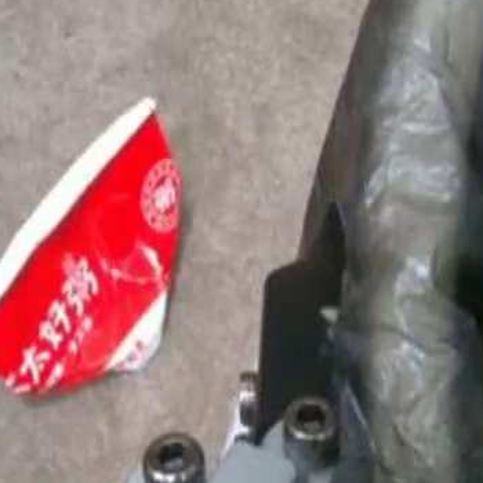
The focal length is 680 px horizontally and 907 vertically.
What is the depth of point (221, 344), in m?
0.47
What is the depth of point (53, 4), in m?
0.61
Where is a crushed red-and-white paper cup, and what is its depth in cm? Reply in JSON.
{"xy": [68, 311], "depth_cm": 43.5}
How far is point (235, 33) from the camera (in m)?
0.61
